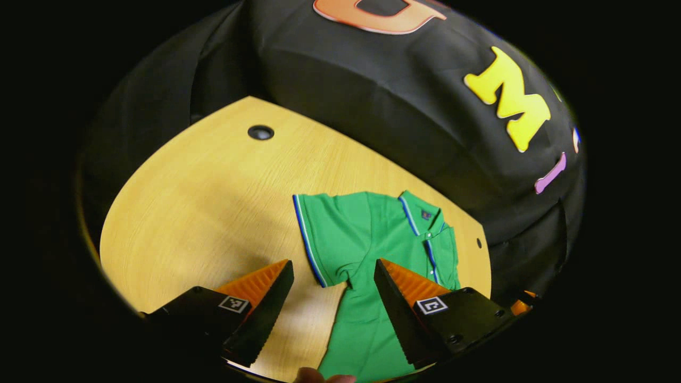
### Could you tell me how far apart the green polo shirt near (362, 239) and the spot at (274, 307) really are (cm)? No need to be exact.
approximately 18 centimetres

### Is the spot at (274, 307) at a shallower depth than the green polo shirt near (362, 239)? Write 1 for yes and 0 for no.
1

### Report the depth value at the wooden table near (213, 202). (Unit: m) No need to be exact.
approximately 0.18 metres

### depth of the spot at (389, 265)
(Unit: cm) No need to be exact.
approximately 12 centimetres

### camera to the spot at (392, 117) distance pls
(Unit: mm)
approximately 338 millimetres

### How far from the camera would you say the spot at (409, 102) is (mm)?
approximately 298 millimetres

